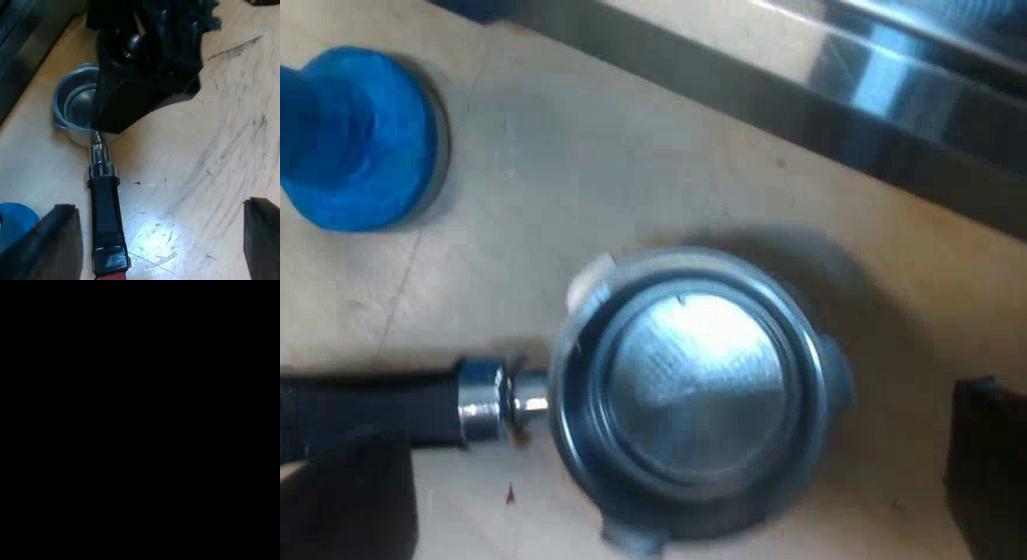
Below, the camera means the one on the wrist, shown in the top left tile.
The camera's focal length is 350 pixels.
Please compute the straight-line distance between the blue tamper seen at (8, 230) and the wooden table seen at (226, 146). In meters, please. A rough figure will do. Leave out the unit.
0.19
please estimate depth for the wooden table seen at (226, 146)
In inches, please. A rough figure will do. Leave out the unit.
13
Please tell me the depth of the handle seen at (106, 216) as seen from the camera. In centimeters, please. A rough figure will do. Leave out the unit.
27
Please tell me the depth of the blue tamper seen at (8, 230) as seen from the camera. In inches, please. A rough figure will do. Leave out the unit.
9
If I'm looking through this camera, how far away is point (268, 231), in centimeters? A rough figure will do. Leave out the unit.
10
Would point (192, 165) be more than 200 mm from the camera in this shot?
Yes
